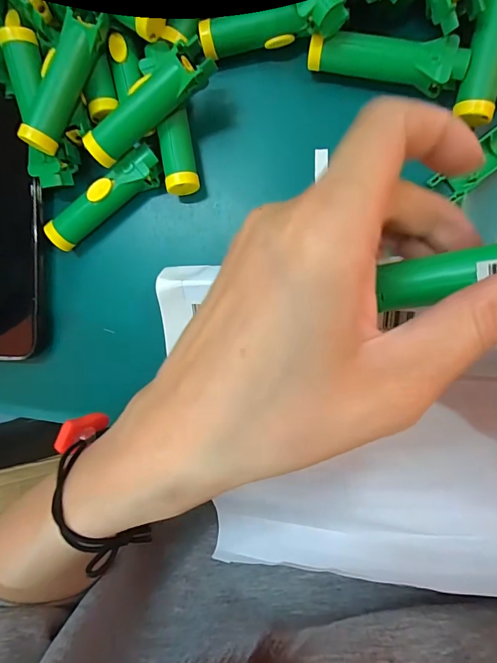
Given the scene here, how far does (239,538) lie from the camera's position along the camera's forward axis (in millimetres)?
274

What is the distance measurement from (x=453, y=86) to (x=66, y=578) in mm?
340

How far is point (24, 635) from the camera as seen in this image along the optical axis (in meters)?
0.184

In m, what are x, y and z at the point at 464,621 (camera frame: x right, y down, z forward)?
(0.110, 0.147, 0.200)

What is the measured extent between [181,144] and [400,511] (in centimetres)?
24.8

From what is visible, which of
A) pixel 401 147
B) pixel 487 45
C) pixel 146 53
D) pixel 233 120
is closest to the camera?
pixel 401 147

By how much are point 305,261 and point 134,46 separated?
20.5cm

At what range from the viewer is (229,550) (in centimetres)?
27.6

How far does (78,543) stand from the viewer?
0.150 meters

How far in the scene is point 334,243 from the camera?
100mm

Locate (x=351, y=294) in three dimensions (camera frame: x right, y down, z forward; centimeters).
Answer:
(2.7, -1.0, 10.4)

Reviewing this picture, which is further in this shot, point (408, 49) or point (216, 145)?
point (216, 145)

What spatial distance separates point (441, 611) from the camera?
206mm

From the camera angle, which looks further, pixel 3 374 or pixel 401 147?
pixel 3 374

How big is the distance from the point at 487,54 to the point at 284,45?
105mm

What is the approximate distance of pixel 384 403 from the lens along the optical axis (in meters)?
0.104

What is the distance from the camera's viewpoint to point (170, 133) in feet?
0.738

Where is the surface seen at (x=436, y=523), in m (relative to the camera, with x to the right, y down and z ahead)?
(0.108, 0.110, 0.226)

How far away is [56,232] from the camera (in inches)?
9.38

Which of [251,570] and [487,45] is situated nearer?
[487,45]

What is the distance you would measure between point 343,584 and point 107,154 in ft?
0.978

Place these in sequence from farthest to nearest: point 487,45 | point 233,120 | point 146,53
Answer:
point 233,120
point 146,53
point 487,45

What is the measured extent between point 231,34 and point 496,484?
0.291 meters
